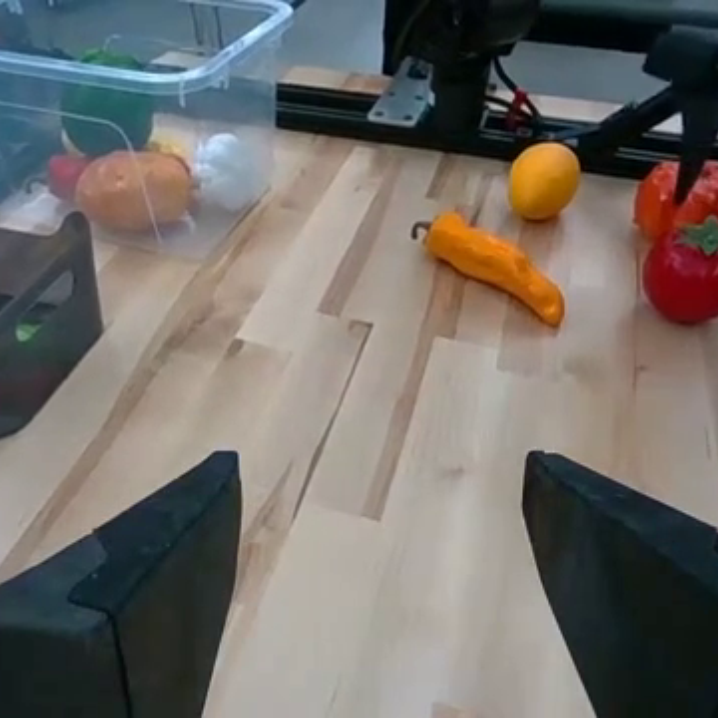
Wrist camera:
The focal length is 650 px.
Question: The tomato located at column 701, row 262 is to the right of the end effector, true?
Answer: Yes.

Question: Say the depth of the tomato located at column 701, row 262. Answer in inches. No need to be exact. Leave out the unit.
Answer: 17

